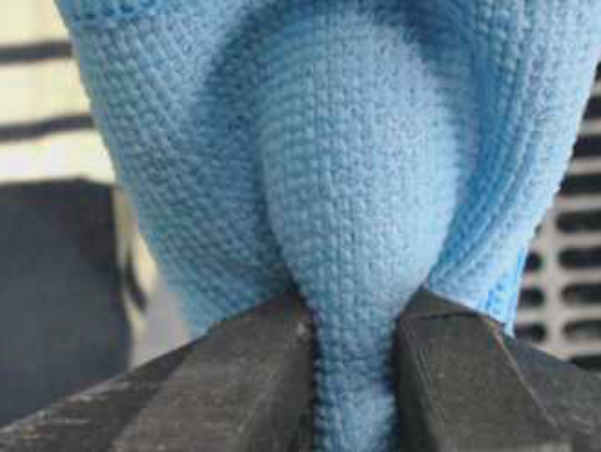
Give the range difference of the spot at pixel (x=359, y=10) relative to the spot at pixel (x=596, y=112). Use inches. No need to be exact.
-12 inches.
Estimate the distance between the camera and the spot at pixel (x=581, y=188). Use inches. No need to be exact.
17 inches.
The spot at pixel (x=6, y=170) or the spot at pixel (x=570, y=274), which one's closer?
The spot at pixel (x=6, y=170).
